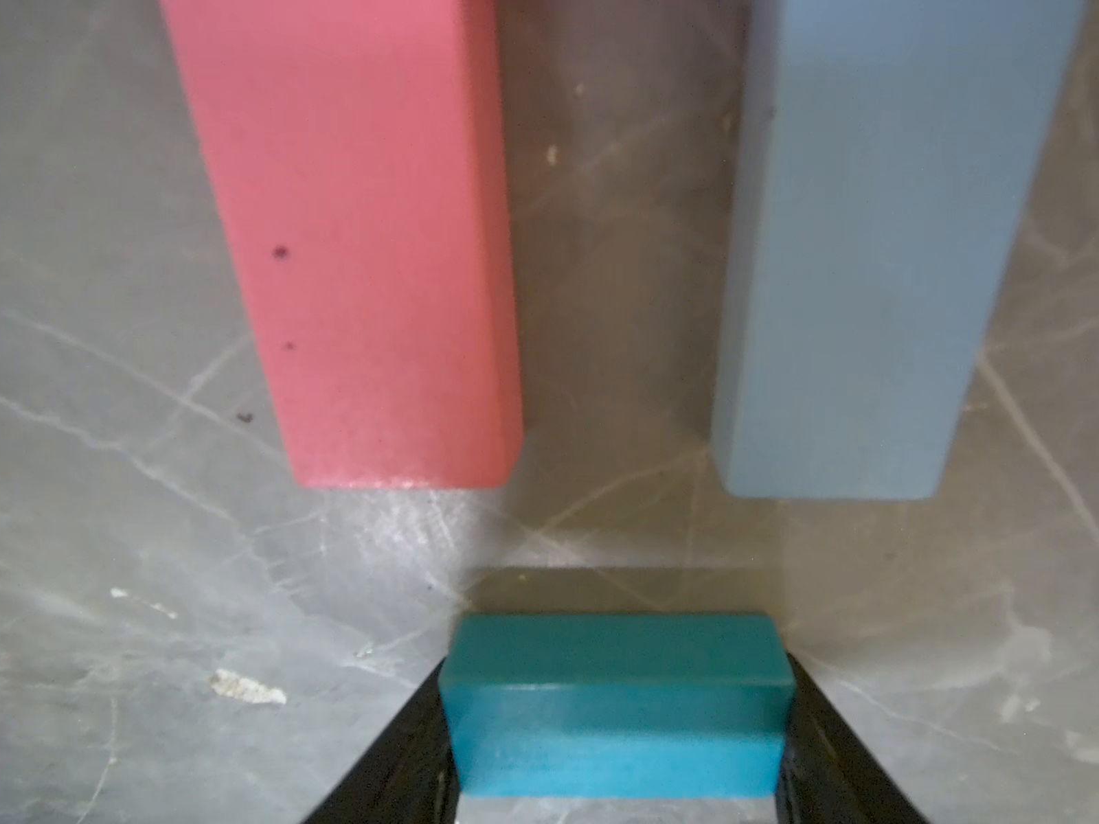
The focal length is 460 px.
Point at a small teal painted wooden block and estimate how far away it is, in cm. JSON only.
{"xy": [591, 705], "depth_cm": 7.8}
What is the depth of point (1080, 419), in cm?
7.4
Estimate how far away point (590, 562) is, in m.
0.085
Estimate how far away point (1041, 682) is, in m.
0.094
